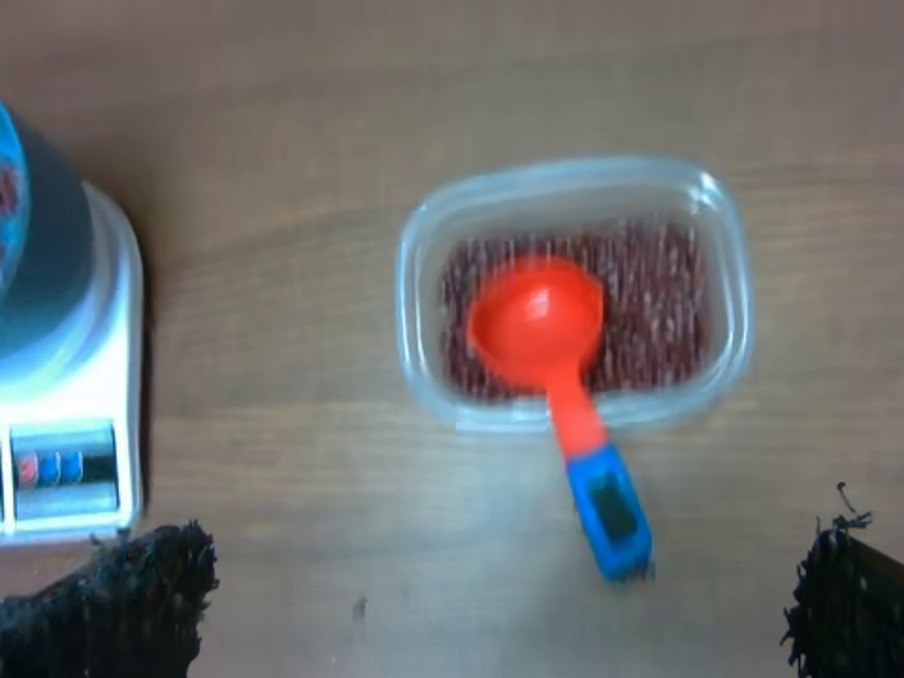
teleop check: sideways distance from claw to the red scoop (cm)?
Best guess: 1.1cm right.
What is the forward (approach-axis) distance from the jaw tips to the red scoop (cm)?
21.1cm in the pointing direction.
